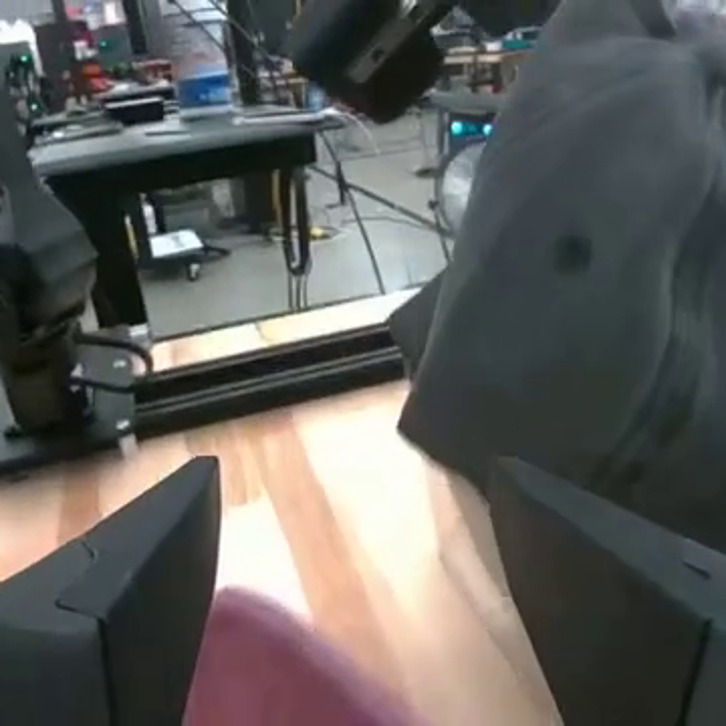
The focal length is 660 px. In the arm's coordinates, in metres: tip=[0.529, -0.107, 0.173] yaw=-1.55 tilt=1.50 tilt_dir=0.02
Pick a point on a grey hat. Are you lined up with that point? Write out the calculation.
Grey hat: pixel (654, 263)
Spot straight below the gripper: below the image
Gap right in the image ≈ 0.085 m
Gap up in the image ≈ 0.072 m
Image right, in the arm's axes = (cos(yaw), sin(yaw)) = (cos(-1.55), sin(-1.55)) = (0.021, -1.000)
Image up, in the arm's axes = (-sin(yaw), cos(yaw)) = (1.000, 0.021)
Move = gap right · image right + gap up · image up = 0.085 · (0.021, -1.000) + 0.072 · (1.000, 0.021) = (0.074, -0.083) m
New position = tip + move = (0.529, -0.107) + (0.074, -0.083) = (0.603, -0.190) m
Distance to move = √(0.074² + (-0.083)²) = 0.111 m
Lined up (within 0.02 m)? 0.111 ≥ 0.02, so no
